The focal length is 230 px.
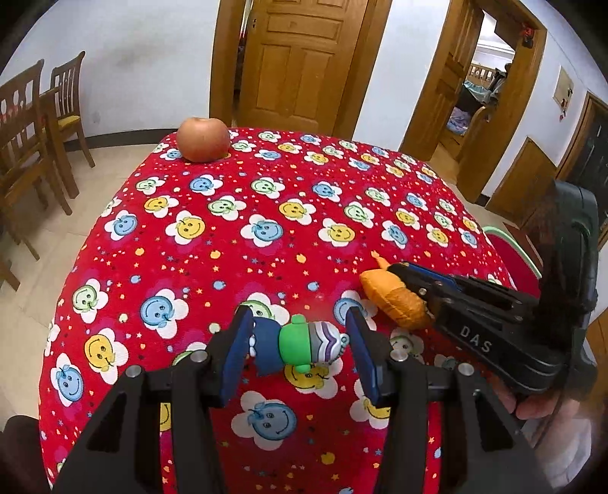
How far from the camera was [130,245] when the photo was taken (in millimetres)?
173

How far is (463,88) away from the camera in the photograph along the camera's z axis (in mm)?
2434

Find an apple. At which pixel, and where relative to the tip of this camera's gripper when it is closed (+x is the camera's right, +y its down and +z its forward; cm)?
(203,139), offset (-12.5, -17.9, 12.7)

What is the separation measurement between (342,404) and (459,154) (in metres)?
3.402

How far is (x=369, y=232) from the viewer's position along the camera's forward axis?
9.51 inches

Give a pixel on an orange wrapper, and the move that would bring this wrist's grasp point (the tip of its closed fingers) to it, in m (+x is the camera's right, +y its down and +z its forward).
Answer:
(393, 295), offset (0.063, -0.005, 0.018)

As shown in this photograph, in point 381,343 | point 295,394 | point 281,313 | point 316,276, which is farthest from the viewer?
point 316,276

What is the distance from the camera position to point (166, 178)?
246 millimetres

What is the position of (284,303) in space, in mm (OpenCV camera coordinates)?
(-12, 39, 172)

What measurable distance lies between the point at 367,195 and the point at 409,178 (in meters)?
0.142

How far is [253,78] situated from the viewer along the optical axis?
1.386m

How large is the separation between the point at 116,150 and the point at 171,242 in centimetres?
197.0

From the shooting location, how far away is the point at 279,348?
0.339 ft

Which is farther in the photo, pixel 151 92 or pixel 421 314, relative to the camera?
pixel 151 92

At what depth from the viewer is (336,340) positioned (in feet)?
0.343

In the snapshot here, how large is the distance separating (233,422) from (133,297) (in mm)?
117

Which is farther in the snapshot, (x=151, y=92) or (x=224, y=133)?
(x=151, y=92)

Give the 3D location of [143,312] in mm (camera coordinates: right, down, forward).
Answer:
(-115, 45, 139)

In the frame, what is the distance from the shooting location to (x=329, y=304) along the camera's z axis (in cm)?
17.8
